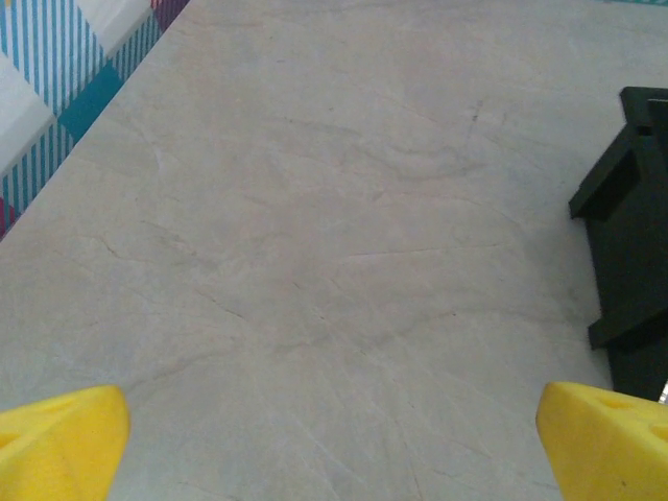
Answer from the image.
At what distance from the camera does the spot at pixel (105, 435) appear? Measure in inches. 3.3
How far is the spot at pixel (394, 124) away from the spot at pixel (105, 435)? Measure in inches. 11.9
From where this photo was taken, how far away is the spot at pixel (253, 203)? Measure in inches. 11.9
